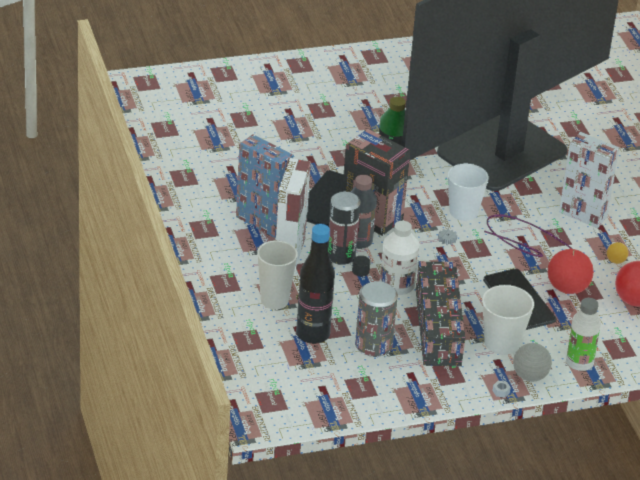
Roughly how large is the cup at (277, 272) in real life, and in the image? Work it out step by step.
Physical span ≈ 11.9 cm
Edge pixels: (277, 241), (277, 308)
Span in the image = 308 - 241 = 67 px
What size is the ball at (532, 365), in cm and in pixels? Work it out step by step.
Physical span ≈ 6.5 cm
Edge pixels: (532, 343), (532, 381)
Span in the image = 381 - 343 = 38 px
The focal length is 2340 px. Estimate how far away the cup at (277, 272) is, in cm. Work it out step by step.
Distance from the camera = focal length · physical span / span in the image = 2340 · 11.9 / 67 = 415.6 cm
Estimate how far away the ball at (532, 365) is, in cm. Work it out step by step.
Distance from the camera = focal length · physical span / span in the image = 2340 · 6.5 / 38 = 400.3 cm
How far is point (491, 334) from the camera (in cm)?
405.9
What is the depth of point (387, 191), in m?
4.258
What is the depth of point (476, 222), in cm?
437.1
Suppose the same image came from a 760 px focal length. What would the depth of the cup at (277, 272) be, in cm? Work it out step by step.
Distance from the camera = focal length · physical span / span in the image = 760 · 11.9 / 67 = 135.0 cm
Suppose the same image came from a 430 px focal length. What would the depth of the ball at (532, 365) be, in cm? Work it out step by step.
Distance from the camera = focal length · physical span / span in the image = 430 · 6.5 / 38 = 73.6 cm
